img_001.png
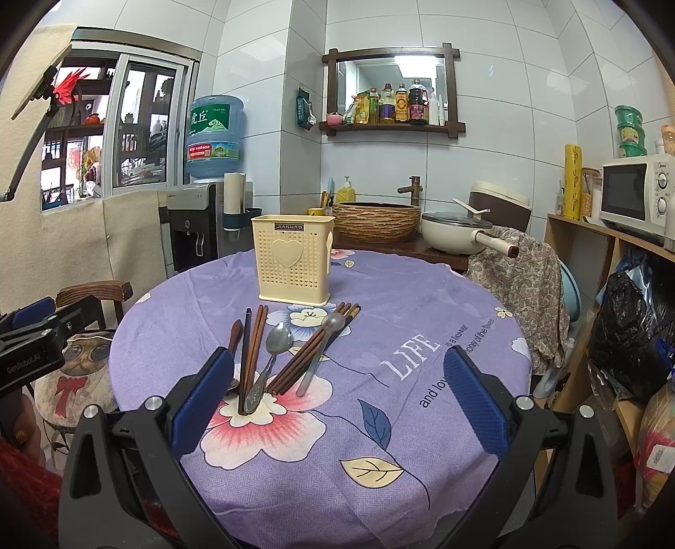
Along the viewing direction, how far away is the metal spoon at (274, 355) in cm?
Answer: approximately 31.8 cm
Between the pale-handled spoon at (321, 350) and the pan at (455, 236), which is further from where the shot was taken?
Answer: the pan
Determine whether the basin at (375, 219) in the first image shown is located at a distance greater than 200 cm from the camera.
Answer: nope
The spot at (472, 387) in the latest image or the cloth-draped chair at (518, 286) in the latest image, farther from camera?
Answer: the cloth-draped chair at (518, 286) in the latest image
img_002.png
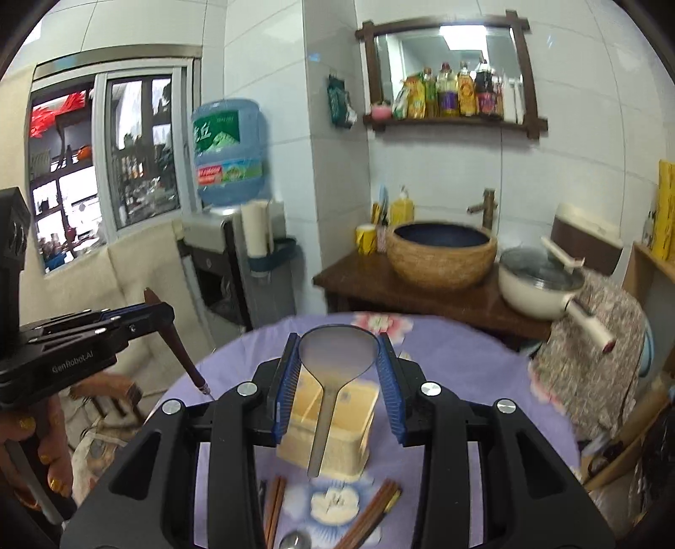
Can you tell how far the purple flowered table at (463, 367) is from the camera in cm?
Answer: approximately 45.1 cm
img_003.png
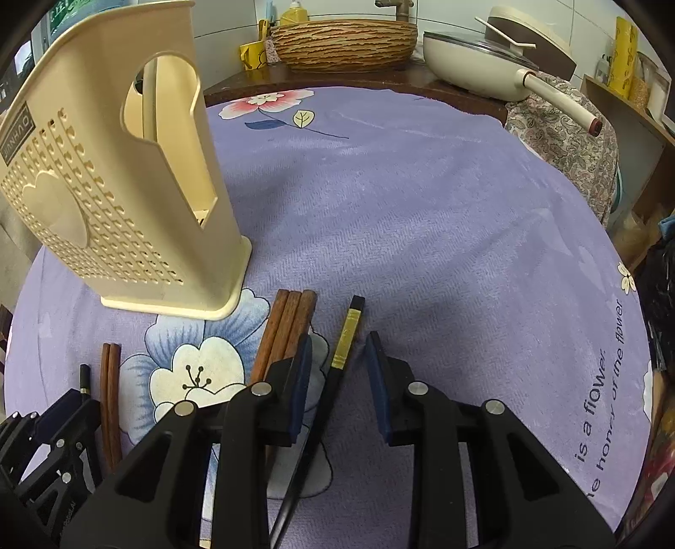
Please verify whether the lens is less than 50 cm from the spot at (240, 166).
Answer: yep
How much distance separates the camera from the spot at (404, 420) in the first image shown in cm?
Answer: approximately 21.6 cm
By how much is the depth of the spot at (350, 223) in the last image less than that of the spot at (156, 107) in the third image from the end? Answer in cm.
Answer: 71.4 cm
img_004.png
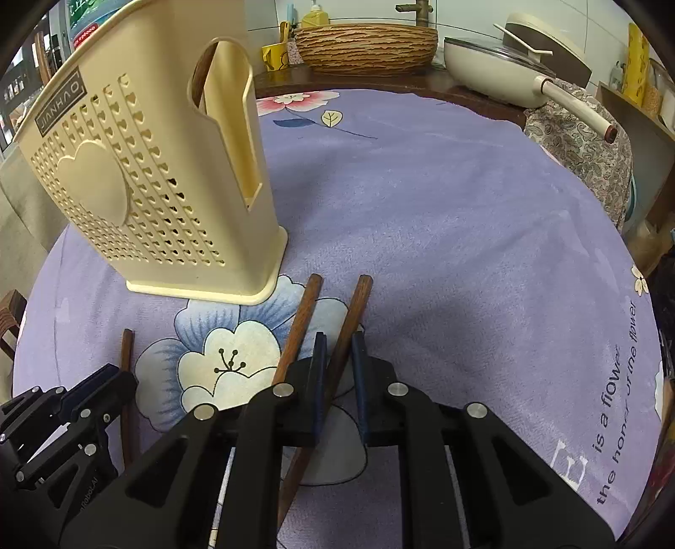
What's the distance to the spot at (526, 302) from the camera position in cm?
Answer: approximately 12.4 cm
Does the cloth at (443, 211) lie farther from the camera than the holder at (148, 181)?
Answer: yep
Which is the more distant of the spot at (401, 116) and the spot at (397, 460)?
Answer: the spot at (401, 116)
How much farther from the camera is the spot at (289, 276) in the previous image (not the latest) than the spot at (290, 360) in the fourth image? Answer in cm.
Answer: 2.9 cm
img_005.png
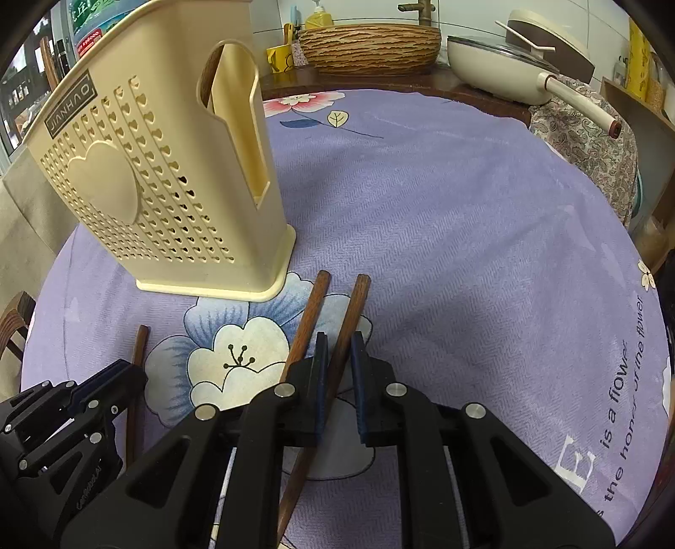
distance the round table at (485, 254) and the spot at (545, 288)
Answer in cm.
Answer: approximately 4.7 cm
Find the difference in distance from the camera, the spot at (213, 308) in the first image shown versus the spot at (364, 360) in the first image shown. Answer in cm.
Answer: approximately 12.4 cm
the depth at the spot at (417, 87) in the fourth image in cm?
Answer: approximately 41.8 cm
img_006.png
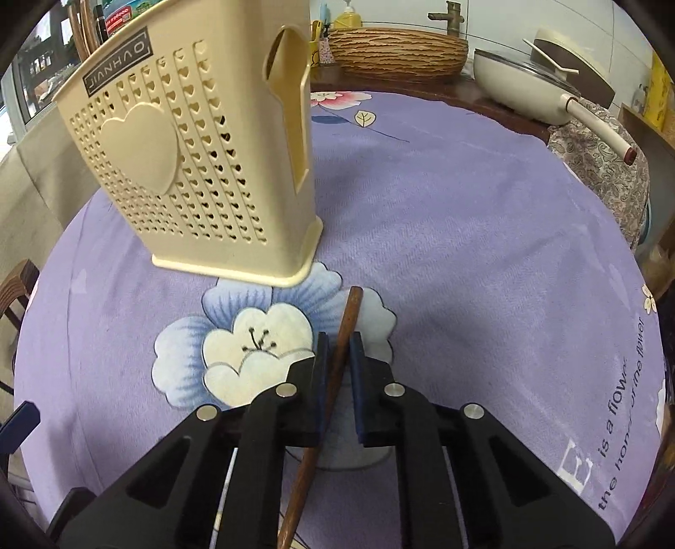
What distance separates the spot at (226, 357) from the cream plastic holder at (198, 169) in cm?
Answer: approximately 9.5 cm
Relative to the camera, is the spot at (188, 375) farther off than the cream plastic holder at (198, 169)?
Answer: yep
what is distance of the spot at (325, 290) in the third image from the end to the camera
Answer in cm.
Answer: approximately 14.7 cm
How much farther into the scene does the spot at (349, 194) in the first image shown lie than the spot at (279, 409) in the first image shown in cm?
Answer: approximately 109.8 cm
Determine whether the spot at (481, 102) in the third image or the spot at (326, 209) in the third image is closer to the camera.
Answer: the spot at (326, 209) in the third image
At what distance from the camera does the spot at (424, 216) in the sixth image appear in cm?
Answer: approximately 17.8 cm
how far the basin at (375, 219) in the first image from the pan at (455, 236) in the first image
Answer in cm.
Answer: approximately 30.2 cm
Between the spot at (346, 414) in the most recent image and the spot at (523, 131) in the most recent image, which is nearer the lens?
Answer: the spot at (346, 414) in the most recent image
